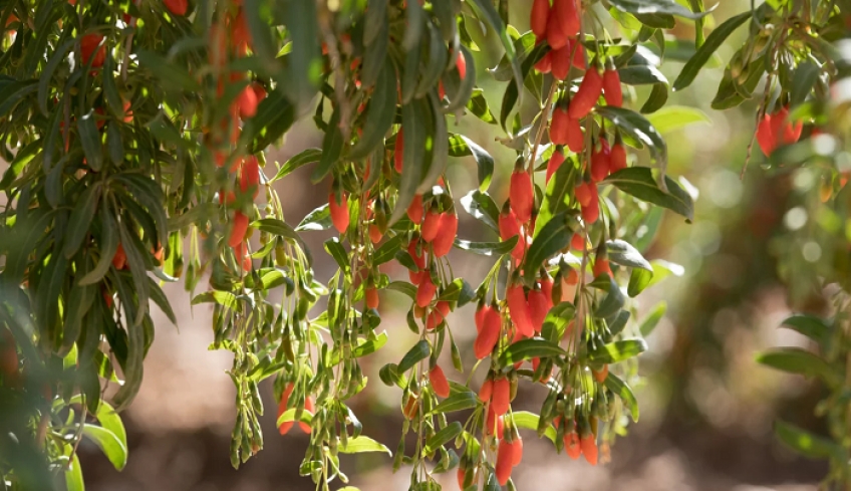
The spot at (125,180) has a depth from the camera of 43 cm.
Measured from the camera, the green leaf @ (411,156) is 38 cm away.
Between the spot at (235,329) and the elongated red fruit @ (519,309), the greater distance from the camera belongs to the spot at (235,329).
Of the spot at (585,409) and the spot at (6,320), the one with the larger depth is the spot at (585,409).
